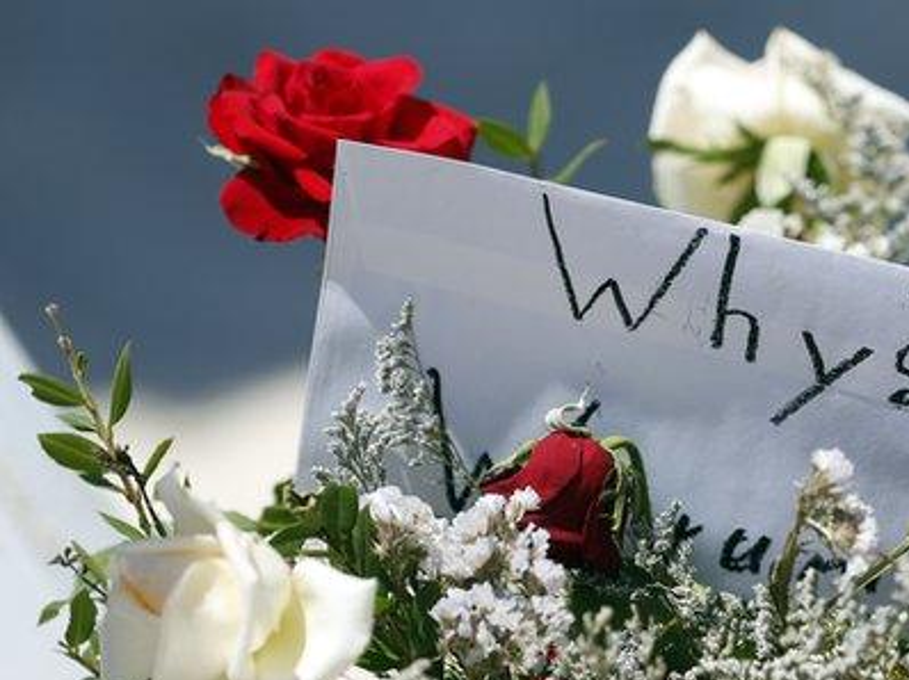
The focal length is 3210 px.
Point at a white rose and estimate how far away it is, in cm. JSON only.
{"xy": [754, 108], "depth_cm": 104.8}
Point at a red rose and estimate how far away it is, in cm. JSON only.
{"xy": [311, 131], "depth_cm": 87.0}
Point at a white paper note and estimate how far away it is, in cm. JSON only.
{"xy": [704, 354], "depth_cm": 78.9}
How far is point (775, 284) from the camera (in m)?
0.779
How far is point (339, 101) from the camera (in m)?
0.893
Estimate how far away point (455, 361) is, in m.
0.802
